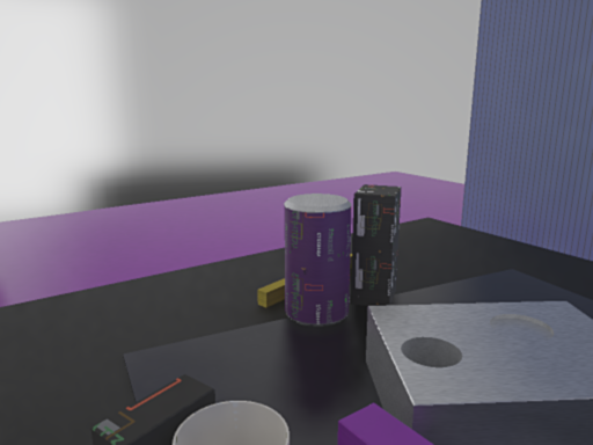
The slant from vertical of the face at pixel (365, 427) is 90 degrees.
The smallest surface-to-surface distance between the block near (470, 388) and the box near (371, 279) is 9.9 cm.
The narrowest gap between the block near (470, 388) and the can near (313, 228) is 6.7 cm.
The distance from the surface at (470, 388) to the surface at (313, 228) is 20.5 cm.
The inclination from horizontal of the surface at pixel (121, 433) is 0 degrees.
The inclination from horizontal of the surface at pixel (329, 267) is 90 degrees.
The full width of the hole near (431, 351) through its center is 4.1 cm.
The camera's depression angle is 15 degrees.
